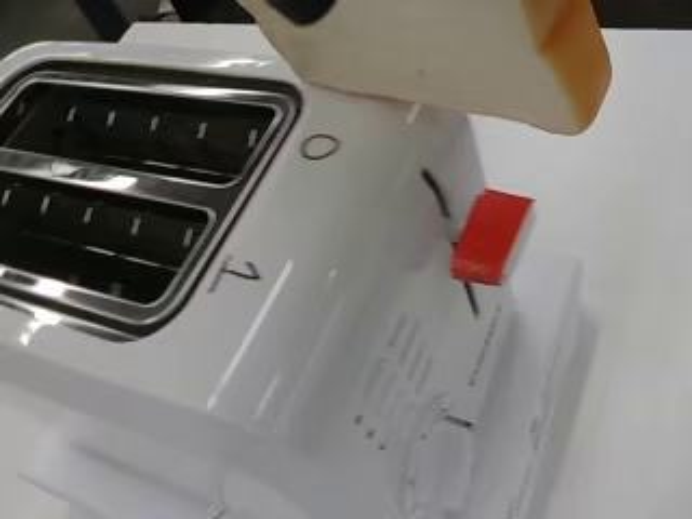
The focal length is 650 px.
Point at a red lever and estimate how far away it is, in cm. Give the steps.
Pixel: (491, 234)
Edge pixels: (470, 282), (508, 195)
Apparent size = √((508 − 470)² + (282 − 195)²) = 95 px
True size ≈ 3.5 cm
Distance = focal length × true size ÷ apparent size = 650 × 3.5 ÷ 95 = 23.9 cm
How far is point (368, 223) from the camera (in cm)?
20.7
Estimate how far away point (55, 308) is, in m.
0.215
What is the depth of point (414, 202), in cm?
22.2
